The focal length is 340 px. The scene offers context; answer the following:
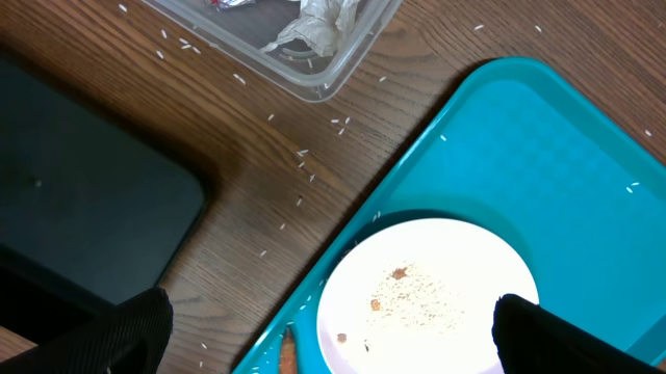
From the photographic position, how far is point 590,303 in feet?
0.995

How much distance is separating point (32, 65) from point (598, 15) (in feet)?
1.441

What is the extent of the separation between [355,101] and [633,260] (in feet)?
0.923

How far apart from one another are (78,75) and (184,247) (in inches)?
6.28

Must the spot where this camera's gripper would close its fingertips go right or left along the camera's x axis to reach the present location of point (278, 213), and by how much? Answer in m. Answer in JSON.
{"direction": "left", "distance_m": 0.046}

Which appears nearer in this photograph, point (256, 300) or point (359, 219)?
point (359, 219)

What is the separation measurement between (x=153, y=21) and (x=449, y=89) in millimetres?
234

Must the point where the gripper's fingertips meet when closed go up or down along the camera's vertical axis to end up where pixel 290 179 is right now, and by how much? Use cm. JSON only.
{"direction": "up", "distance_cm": 4.1}

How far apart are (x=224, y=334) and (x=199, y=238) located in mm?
94

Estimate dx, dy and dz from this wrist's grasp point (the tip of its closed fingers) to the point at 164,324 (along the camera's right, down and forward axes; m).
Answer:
(-0.045, 0.004, -0.003)

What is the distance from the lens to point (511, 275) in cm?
28.0

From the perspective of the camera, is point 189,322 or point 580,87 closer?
point 580,87

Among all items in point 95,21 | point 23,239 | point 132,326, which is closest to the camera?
point 132,326

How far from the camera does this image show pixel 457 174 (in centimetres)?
27.8

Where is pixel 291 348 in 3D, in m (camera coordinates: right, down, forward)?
(-0.037, 0.141, 0.295)

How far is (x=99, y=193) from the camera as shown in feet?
0.899

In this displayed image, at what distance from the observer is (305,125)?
271mm

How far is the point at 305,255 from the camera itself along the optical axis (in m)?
0.293

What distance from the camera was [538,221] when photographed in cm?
28.7

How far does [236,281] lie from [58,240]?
6.02 inches

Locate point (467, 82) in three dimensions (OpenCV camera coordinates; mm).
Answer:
(100, -79, 251)

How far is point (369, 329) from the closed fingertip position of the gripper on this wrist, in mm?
225

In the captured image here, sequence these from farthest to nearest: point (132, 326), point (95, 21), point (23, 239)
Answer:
point (23, 239), point (95, 21), point (132, 326)

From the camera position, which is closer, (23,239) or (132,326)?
(132,326)

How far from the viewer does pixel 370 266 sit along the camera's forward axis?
0.283 metres

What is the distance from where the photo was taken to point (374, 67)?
0.263 m

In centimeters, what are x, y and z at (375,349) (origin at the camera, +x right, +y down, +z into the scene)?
(3.7, 14.6, 30.3)
